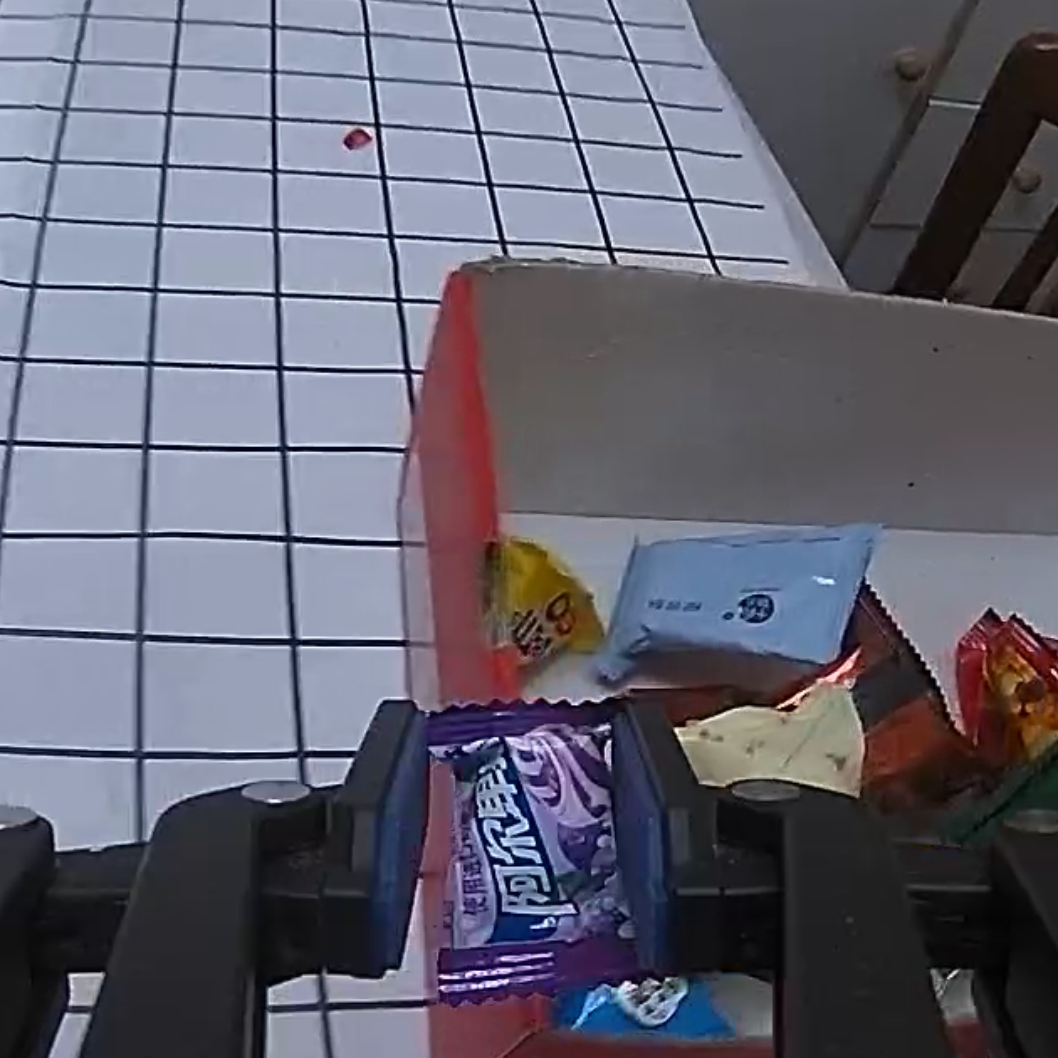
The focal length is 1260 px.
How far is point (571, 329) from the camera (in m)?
0.37
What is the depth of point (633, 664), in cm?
38.8
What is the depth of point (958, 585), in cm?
45.5
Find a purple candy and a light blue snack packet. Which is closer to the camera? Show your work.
Purple candy: at (534, 900), depth ≈ 13.8 cm
Light blue snack packet: at (721, 605), depth ≈ 37.9 cm
Depths: 13.8 < 37.9
Closer to the camera: purple candy
